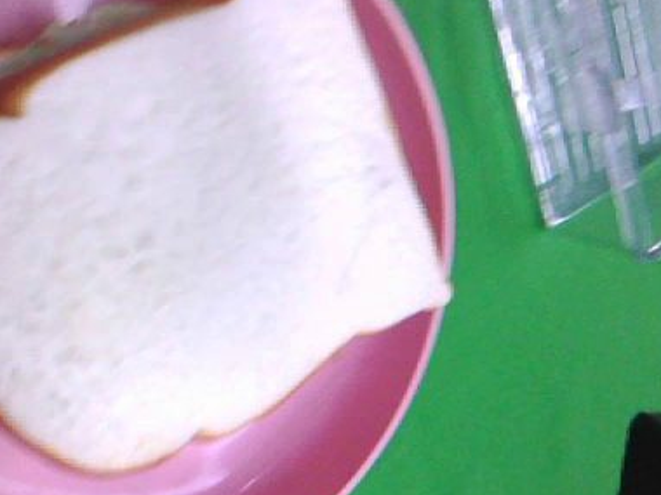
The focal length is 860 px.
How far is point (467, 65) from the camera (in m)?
0.311
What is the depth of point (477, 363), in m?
0.339
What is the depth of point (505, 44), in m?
0.319
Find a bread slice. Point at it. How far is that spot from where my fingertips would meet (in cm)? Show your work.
Where the fingertips would meet: pixel (272, 479), depth ~ 12.1 cm
Bread slice: pixel (174, 212), depth ~ 22.1 cm
Forward = object depth - fingertip depth = 22.1 - 12.1 = 10.0 cm
Right of the fingertips ~ -2.5 cm
Down from the fingertips ~ -4.2 cm
Total distance = sqrt(forward**2 + right**2 + down**2) = sqrt(10.0**2 + (-2.5)**2 + (-4.2)**2) = 11.1 cm
